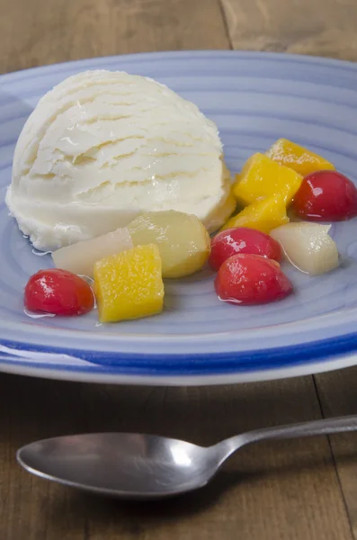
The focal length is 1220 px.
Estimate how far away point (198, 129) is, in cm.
37.7
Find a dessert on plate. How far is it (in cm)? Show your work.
Location: (114, 160)
Endpoints: (13, 171), (220, 148)
Size in pixels = √((220 − 13)² + (171 − 148)²) = 208 px
True size ≈ 6.2 cm
Depth = focal length × true size / size in pixels = 1220 × 6.2 / 208 = 36.4 cm
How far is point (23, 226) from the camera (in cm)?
36.6
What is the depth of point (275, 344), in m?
0.280
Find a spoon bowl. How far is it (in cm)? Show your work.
Location: (121, 463)
Endpoints: (17, 458), (215, 469)
Size in pixels = √((215 − 17)² + (469 − 458)²) = 198 px
True size ≈ 4.4 cm
Depth = focal length × true size / size in pixels = 1220 × 4.4 / 198 = 27.1 cm
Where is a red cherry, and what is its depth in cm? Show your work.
Location: (251, 280)
Endpoints: (216, 278), (290, 283)
Size in pixels = √((290 − 216)² + (283 − 278)²) = 74 px
True size ≈ 2.0 cm
Depth = focal length × true size / size in pixels = 1220 × 2.0 / 74 = 33.0 cm
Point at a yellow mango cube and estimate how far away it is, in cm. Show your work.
Location: (129, 284)
Endpoints: (103, 321), (156, 246)
Size in pixels = √((156 − 103)² + (321 − 246)²) = 92 px
True size ≈ 2.4 cm
Depth = focal length × true size / size in pixels = 1220 × 2.4 / 92 = 31.8 cm
